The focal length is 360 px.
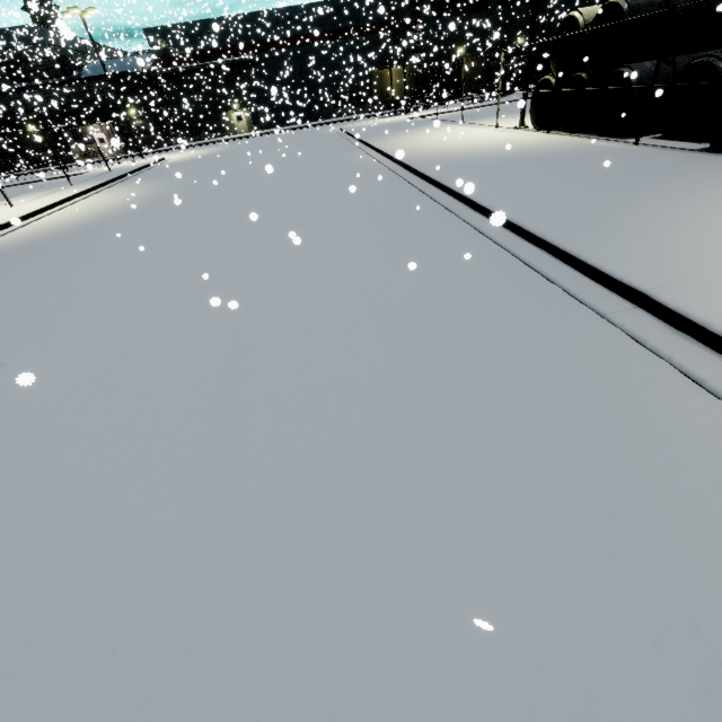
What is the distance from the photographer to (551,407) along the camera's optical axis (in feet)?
10.6

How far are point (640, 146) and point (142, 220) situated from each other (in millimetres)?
15859

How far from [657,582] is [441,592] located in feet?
4.01

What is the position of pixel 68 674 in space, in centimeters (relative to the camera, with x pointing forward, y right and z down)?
(209, -169, 181)

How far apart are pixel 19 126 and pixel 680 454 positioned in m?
65.1

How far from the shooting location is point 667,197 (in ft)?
21.1

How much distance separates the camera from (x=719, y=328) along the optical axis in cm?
334

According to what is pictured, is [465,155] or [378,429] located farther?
[465,155]

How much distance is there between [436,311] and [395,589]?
339cm

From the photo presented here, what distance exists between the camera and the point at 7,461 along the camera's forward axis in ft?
11.8

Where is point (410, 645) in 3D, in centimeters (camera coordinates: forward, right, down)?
(199, 27, 157)

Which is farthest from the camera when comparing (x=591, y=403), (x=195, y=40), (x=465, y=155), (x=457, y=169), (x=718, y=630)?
(x=195, y=40)

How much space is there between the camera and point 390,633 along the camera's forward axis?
2.04 meters

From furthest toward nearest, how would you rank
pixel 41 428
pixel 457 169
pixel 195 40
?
pixel 195 40
pixel 457 169
pixel 41 428

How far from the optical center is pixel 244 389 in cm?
401

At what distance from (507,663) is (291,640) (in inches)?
46.3

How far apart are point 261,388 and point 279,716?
272 cm

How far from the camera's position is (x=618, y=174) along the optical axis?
808 centimetres

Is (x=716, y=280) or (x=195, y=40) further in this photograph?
(x=195, y=40)

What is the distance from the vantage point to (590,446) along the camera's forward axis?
2850mm

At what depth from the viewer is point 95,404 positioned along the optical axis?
4152mm

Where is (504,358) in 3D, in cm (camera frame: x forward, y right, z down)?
(386, 154, -3)

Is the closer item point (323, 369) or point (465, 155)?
point (323, 369)
